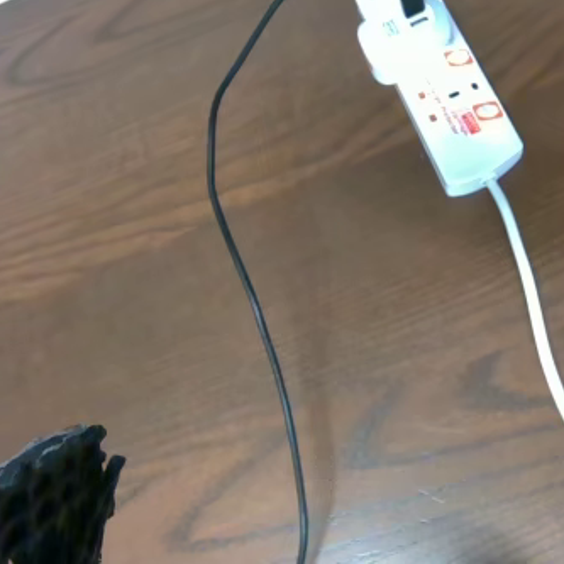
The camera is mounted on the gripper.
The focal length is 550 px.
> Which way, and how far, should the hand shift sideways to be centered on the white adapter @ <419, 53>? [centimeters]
About 4.3 centimetres to the right, I think.
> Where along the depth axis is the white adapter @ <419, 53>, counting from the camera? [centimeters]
Around 41.3 centimetres.
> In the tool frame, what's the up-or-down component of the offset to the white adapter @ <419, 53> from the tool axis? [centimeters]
That's 3.9 centimetres up, gripper frame.
